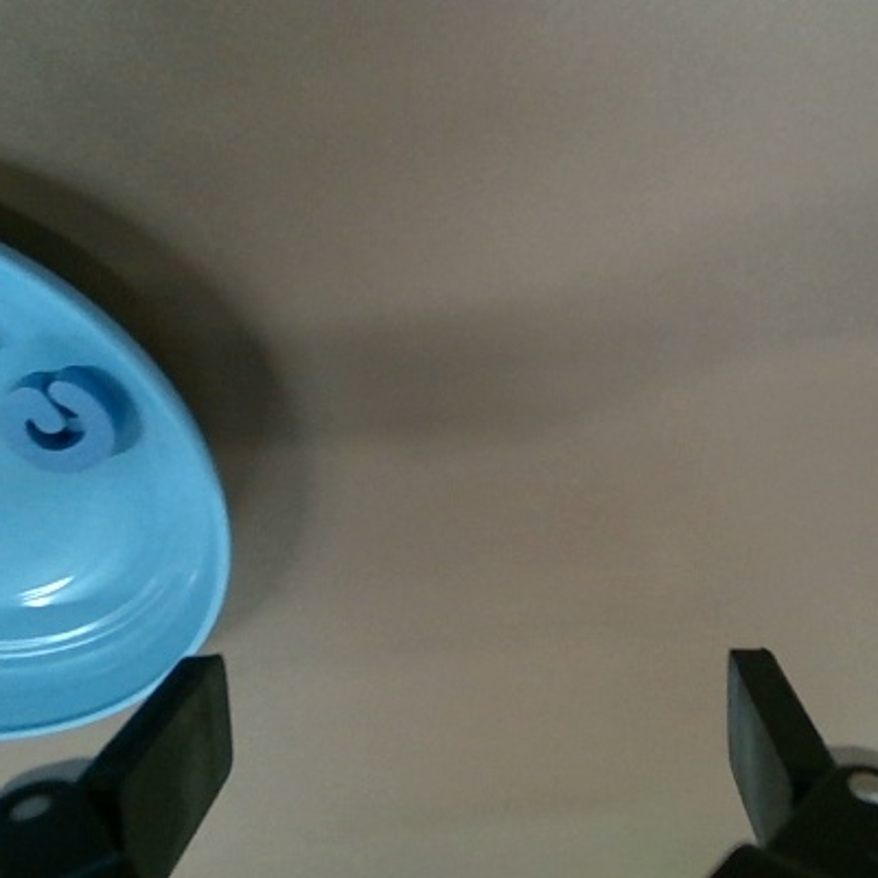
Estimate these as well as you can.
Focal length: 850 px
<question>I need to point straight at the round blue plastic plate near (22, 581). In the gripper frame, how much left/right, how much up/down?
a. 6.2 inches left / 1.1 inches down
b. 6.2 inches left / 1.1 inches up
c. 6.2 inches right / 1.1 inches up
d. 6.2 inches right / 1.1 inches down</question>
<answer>a.</answer>
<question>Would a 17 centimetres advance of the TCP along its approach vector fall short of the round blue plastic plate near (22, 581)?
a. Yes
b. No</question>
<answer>b.</answer>
